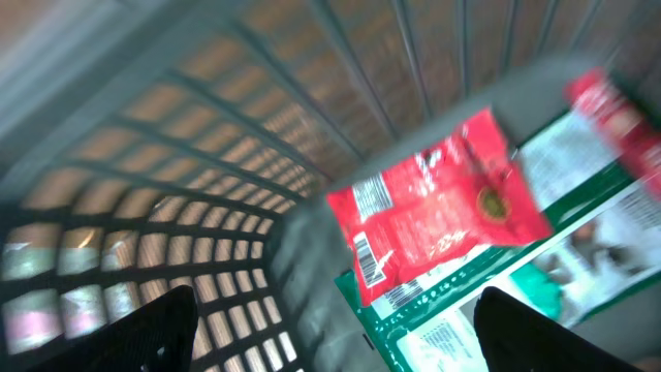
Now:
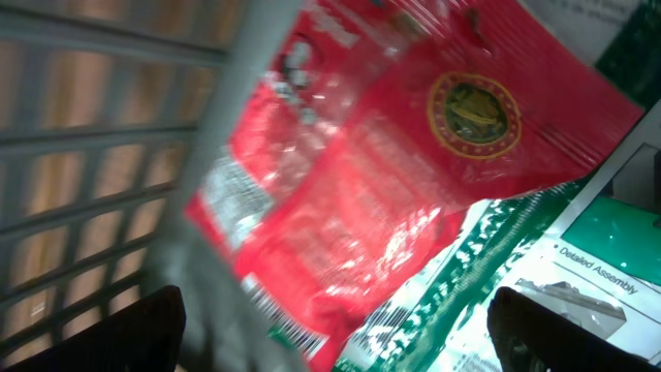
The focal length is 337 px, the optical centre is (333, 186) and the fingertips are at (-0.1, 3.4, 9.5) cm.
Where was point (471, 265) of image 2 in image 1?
[464, 278]
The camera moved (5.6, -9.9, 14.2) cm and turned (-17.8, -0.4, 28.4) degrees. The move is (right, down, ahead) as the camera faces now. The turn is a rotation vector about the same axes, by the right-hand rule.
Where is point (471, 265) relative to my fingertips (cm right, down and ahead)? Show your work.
Match in image 1: (464, 278)
Lens distortion: small
Corrected for the turn = (464, 278) rotated by (17.8, 0.4, -28.4) degrees = (468, 102)
Disparity in y = 102 − 265 = -163 px
Pixels from centre = 102 − 186 = -84 px
Depth = (focal length × move down − pixels from centre × move ahead) / disparity = (337 × (-9.9) − (-84) × 14.2) / (-163) = (-3336.3 − (-1192.8)) / (-163) = -2143.5 / (-163) = 13.2 cm
Right of the camera = (x − centre x) × depth / focal length = (471 − 333) × 13.2 / 337 = 5.4 cm
Down from the camera = (y − centre y) × depth / focal length = (265 − 186) × 13.2 / 337 = 3.1 cm
From the fingertips = (right, down, depth) − fingertips = (5.4, 3.1, 13.2) − (-0.1, 3.4, 9.5) = (5.5, -0.3, 3.7) cm
Between the fingers? no
